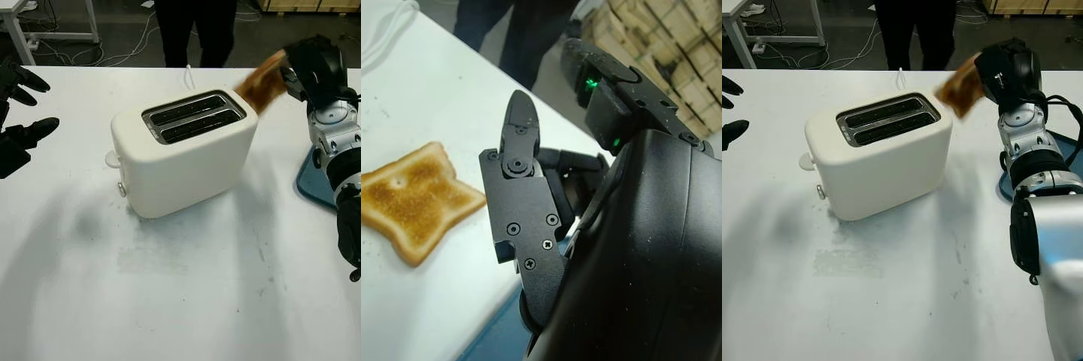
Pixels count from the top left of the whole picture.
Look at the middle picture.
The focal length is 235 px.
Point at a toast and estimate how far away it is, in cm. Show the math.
Location: (408, 200)
Edges: (372, 228), (449, 158)
Size in the image = √((449 − 372)² + (228 − 158)²) = 104 px
Real size ≈ 9.9 cm
Distance from the camera = focal length × real size ÷ size in the image = 235 × 9.9 ÷ 104 = 22.4 cm
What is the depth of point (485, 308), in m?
0.221
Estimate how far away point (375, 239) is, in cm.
19.4
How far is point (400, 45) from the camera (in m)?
0.309
